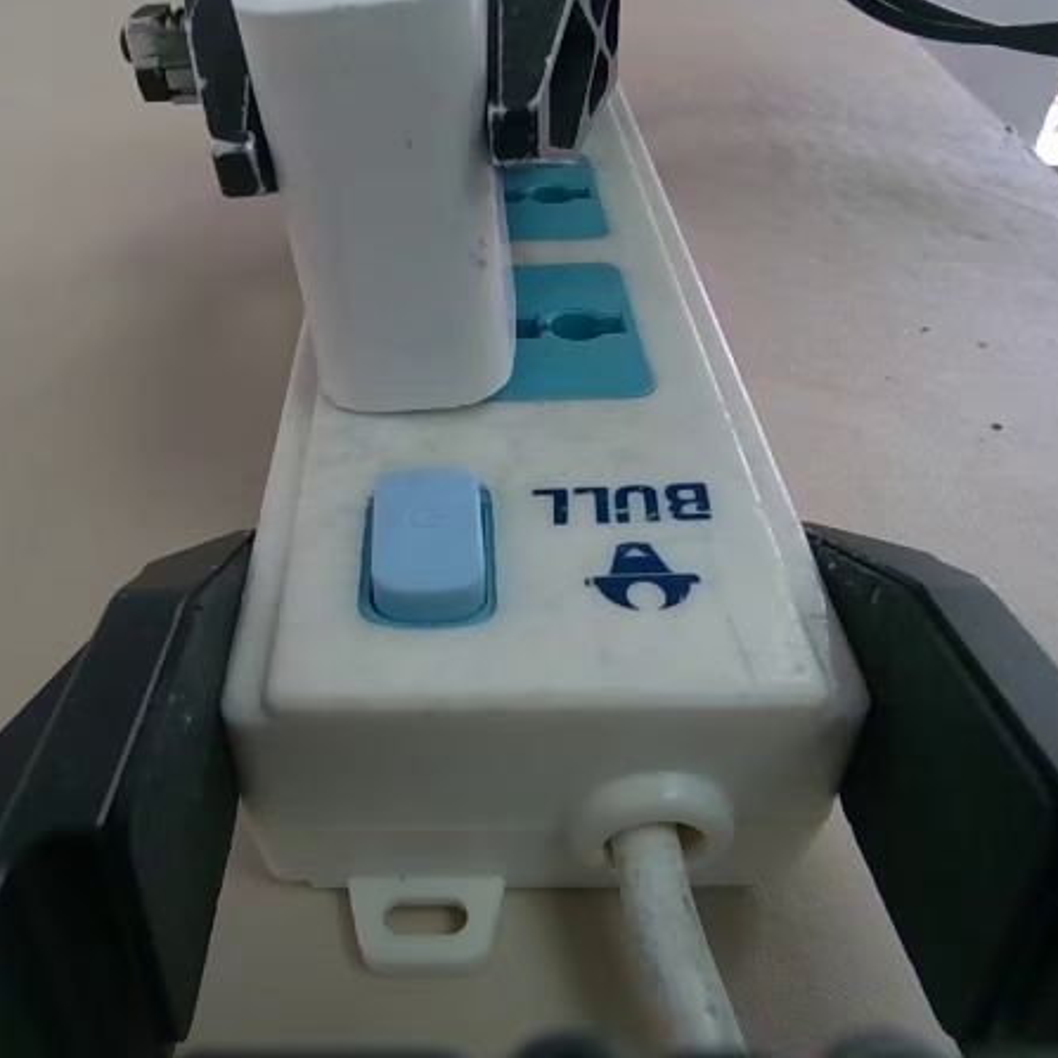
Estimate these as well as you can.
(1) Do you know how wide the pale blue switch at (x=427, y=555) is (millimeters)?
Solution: 11 mm.
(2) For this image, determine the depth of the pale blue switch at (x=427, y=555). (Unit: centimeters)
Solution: 8.7 cm.
